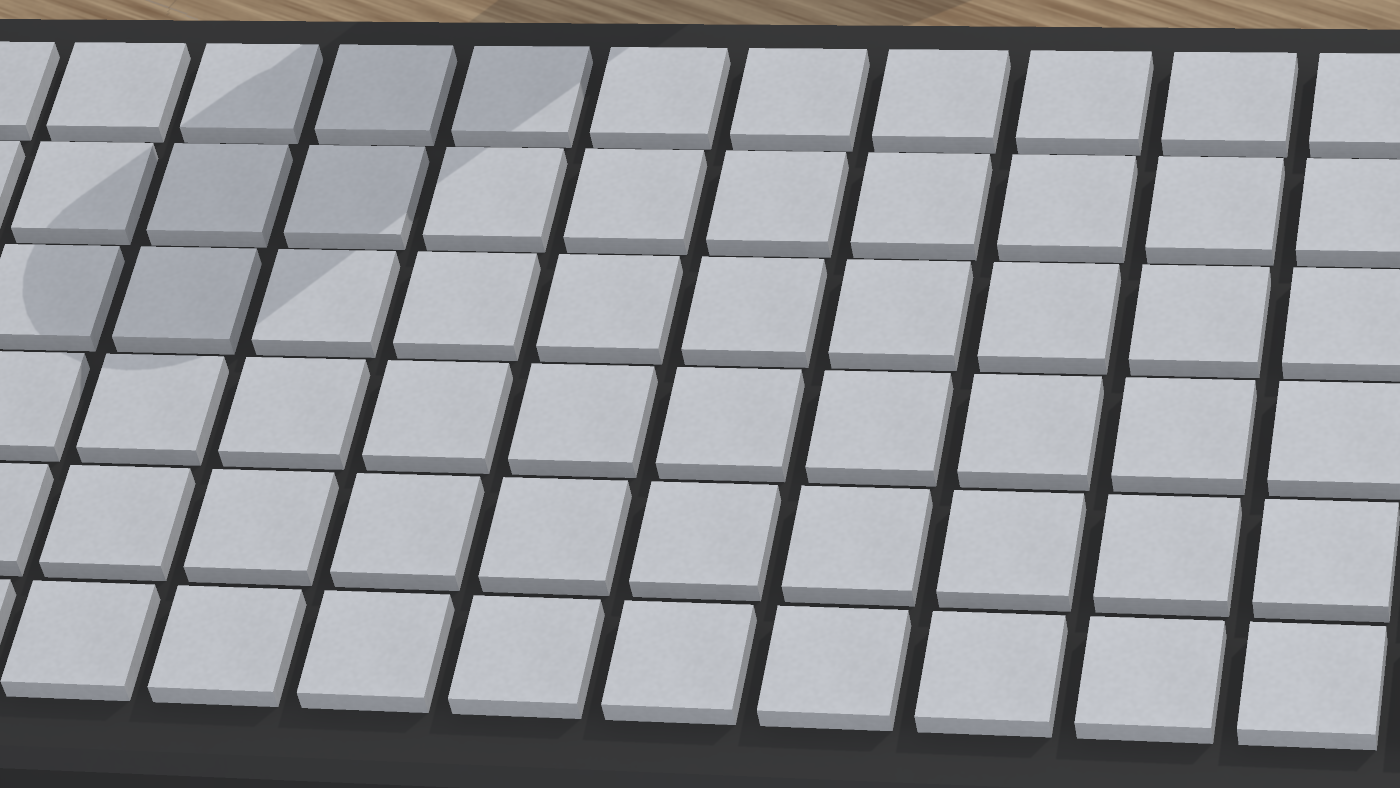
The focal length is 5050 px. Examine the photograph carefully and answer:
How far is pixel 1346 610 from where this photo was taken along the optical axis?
596 mm

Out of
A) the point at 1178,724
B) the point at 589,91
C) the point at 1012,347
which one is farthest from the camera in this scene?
the point at 589,91

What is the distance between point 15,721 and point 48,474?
0.126 ft

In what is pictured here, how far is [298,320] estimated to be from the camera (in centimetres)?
65.3

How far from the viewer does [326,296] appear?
25.79 inches

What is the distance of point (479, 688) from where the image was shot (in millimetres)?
607

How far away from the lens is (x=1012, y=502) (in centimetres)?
61.4

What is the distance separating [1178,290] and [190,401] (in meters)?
0.127

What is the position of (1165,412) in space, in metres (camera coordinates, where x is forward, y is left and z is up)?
(0.620, -0.057, -0.002)

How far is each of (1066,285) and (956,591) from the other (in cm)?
5.1

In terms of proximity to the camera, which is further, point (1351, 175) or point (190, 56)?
point (190, 56)

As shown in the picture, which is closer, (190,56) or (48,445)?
(48,445)

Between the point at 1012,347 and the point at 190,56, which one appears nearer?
the point at 1012,347

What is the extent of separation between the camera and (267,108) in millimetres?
680

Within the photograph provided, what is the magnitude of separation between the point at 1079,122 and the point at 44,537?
14.3cm

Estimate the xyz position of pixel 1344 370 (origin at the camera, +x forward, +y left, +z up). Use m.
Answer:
(0.621, -0.079, 0.003)

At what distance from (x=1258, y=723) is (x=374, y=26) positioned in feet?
0.579

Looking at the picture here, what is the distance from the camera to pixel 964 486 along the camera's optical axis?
62.1 cm

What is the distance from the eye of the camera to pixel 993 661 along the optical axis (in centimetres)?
59.8

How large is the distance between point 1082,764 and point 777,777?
0.118 ft

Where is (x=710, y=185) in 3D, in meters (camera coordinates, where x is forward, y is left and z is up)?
(0.662, -0.001, 0.027)

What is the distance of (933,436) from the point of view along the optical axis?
62.3cm

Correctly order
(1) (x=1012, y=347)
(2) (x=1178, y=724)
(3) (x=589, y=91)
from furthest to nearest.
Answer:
(3) (x=589, y=91) → (1) (x=1012, y=347) → (2) (x=1178, y=724)
